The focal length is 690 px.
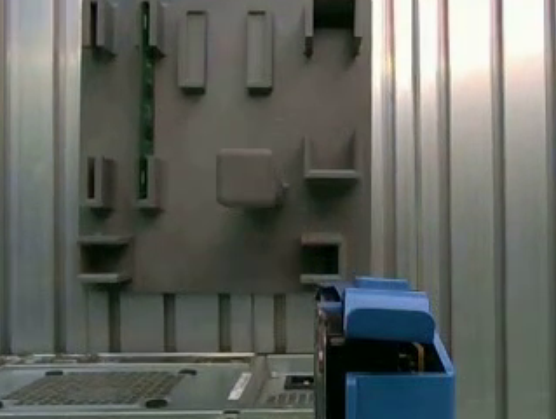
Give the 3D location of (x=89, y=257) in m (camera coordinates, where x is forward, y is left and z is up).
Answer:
(0.472, 0.126, -0.033)

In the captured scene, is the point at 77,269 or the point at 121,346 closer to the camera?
the point at 77,269

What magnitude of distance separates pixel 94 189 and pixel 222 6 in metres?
0.156

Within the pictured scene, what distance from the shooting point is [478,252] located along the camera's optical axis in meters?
0.488

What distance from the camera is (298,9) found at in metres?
0.496

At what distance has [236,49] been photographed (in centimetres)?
49.6

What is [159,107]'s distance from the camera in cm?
49.8

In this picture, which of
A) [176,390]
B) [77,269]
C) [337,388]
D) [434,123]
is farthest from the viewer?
[434,123]

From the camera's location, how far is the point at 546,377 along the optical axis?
0.480 metres

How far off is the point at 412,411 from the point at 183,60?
0.405 meters

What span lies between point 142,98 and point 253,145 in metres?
0.084

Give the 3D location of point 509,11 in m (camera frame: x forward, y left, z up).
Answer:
(0.497, -0.169, 0.144)

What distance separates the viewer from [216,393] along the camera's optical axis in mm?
359

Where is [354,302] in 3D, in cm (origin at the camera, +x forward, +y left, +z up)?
(13.1, -1.5, -1.8)

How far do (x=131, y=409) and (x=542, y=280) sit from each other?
306 millimetres

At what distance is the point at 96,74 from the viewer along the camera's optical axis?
50.3 centimetres

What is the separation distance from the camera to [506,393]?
481 millimetres

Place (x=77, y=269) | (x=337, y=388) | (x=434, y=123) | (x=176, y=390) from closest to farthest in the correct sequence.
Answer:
(x=337, y=388) < (x=176, y=390) < (x=77, y=269) < (x=434, y=123)

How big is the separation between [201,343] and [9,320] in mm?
139

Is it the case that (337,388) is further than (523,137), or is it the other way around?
(523,137)

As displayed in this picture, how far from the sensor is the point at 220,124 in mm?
495

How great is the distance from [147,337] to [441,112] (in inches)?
10.50
